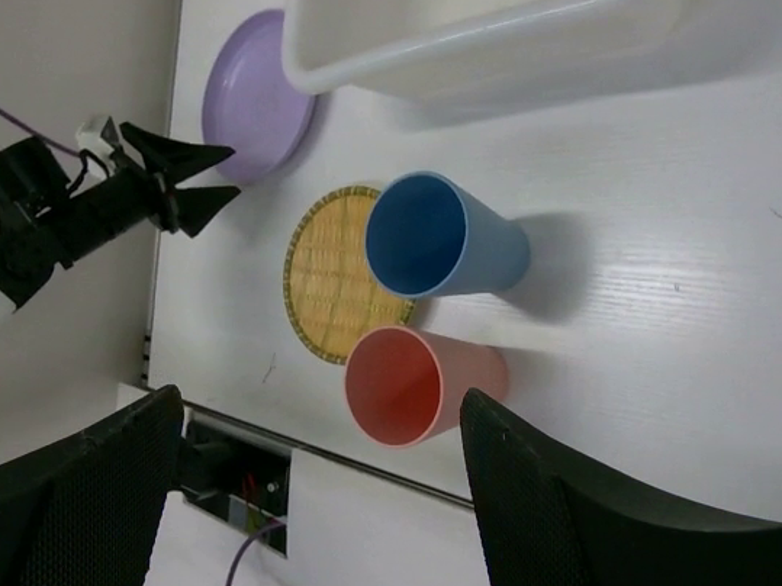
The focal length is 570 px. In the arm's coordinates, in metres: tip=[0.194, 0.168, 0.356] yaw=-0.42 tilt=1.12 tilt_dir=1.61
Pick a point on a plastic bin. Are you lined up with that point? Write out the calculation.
Plastic bin: pixel (414, 39)
Spot straight below the gripper: (667, 376)
Error right in the picture ≈ -0.117 m
Error up in the picture ≈ 0.233 m
Picture right, in the arm's axes = (cos(yaw), sin(yaw)) = (cos(-0.42), sin(-0.42)) = (0.913, -0.408)
Picture up, in the arm's axes = (-sin(yaw), cos(yaw)) = (0.408, 0.913)
Move = error right × picture right + error up × picture up = -0.117 × (0.913, -0.408) + 0.233 × (0.408, 0.913) = (-0.012, 0.260) m
New position = tip + move = (0.194, 0.168) + (-0.012, 0.260) = (0.182, 0.428) m
Distance to move = √((-0.012)² + 0.260²) = 0.260 m
Lined up (within 0.02 m)? 0.260 ≥ 0.02, so no
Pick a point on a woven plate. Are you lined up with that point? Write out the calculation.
Woven plate: pixel (334, 300)
Spot straight below the gripper: (667, 376)
Error right in the picture ≈ -0.304 m
Error up in the picture ≈ 0.073 m
Picture right, in the arm's axes = (cos(yaw), sin(yaw)) = (cos(-0.42), sin(-0.42)) = (0.913, -0.408)
Picture up, in the arm's axes = (-sin(yaw), cos(yaw)) = (0.408, 0.913)
Move = error right × picture right + error up × picture up = -0.304 × (0.913, -0.408) + 0.073 × (0.408, 0.913) = (-0.248, 0.191) m
New position = tip + move = (0.194, 0.168) + (-0.248, 0.191) = (-0.054, 0.359) m
Distance to move = √((-0.248)² + 0.191²) = 0.313 m
Lined up (within 0.02 m)? 0.313 ≥ 0.02, so no
